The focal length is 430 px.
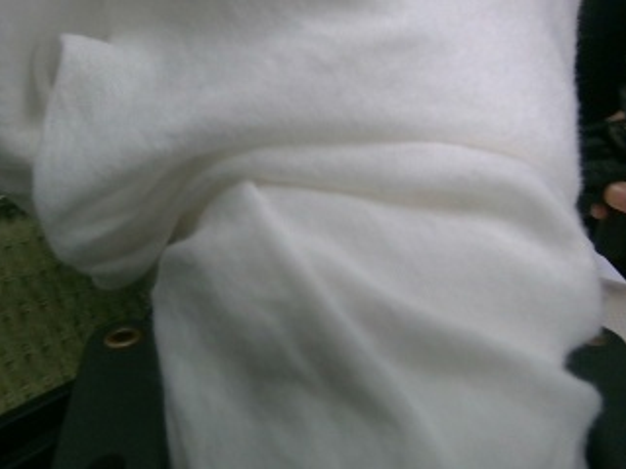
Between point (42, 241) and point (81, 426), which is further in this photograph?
point (42, 241)

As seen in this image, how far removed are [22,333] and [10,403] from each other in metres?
0.043

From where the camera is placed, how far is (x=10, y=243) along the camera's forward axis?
0.940ft

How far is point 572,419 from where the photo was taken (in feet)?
0.201

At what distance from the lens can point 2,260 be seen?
0.916 feet

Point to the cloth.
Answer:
(343,245)

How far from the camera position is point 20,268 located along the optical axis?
0.924 ft

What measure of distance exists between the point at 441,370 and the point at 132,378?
0.152ft

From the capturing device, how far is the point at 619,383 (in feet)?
0.216

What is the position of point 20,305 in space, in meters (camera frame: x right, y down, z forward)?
(-0.195, 0.048, 0.271)

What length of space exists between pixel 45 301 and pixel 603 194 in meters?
0.398

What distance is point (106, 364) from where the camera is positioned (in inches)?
2.59

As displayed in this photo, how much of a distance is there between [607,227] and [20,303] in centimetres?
42.2

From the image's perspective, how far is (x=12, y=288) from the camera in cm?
27.4

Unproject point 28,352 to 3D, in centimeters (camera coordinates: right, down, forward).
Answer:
(-18.2, 7.6, 26.0)

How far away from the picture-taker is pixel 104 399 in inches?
2.32
